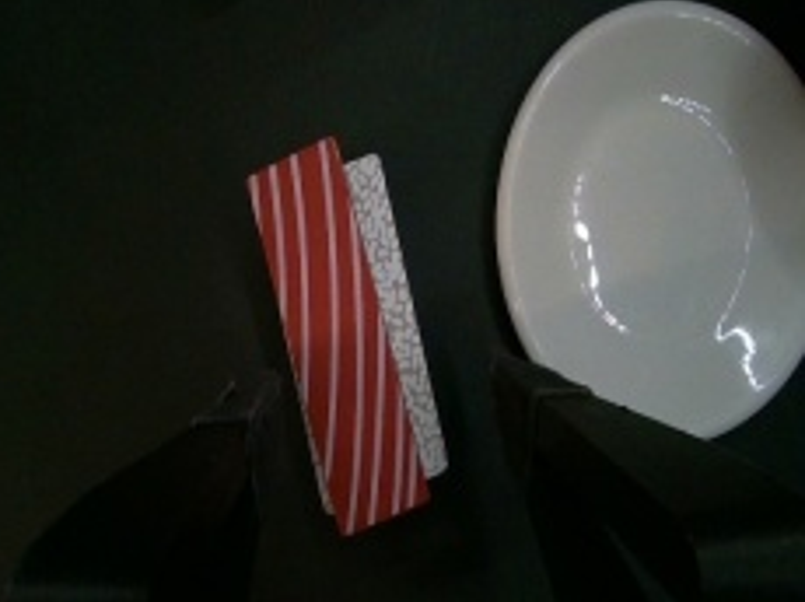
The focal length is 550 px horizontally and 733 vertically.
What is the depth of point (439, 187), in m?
0.175
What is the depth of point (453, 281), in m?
0.174
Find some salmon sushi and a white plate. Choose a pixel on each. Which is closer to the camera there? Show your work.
Salmon sushi: pixel (348, 334), depth ~ 14.7 cm
White plate: pixel (663, 211), depth ~ 17.0 cm
Compare the depths: 14.7 < 17.0
Closer: salmon sushi
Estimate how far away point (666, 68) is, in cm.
16.9
